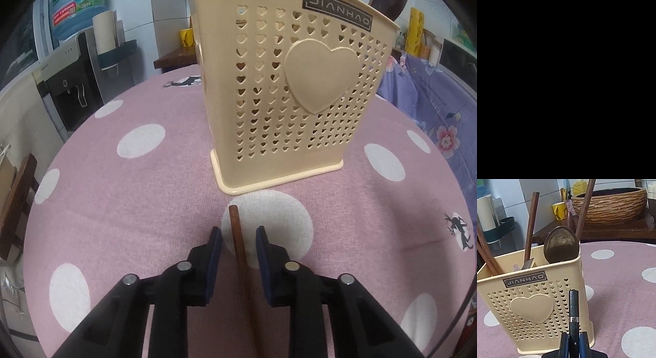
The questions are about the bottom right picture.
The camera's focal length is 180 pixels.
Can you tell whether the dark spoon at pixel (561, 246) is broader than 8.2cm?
No.
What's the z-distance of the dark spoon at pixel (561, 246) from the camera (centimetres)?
Approximately 18.2cm.
